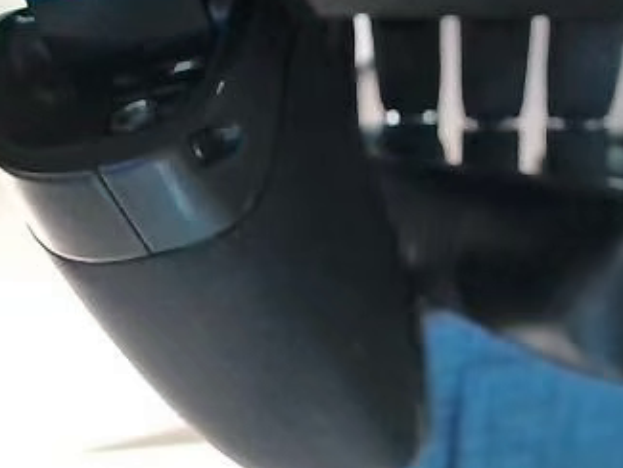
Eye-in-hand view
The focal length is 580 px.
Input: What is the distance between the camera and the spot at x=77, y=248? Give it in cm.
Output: 7.6 cm.
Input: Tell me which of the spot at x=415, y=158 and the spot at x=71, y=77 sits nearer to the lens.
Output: The spot at x=71, y=77.
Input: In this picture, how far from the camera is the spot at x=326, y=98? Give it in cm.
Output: 7.9 cm.
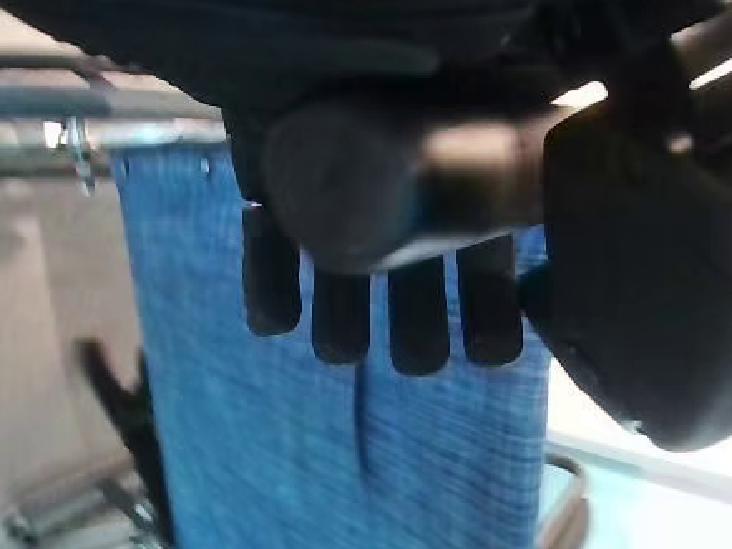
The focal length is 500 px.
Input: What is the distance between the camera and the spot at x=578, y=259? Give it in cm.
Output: 7.3 cm.
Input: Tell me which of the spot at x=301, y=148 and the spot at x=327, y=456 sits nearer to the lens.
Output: The spot at x=301, y=148.
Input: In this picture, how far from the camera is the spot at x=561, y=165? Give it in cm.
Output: 7.0 cm.
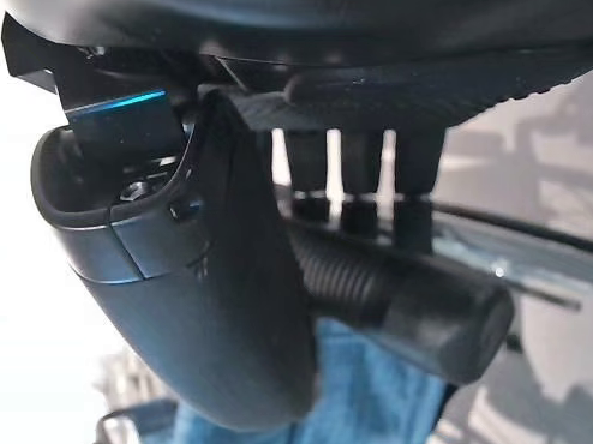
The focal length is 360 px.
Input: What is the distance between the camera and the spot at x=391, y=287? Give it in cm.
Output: 9.8 cm.
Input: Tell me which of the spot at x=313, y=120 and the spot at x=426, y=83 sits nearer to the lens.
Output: The spot at x=426, y=83.
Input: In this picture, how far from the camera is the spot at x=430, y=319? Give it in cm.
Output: 9.0 cm.
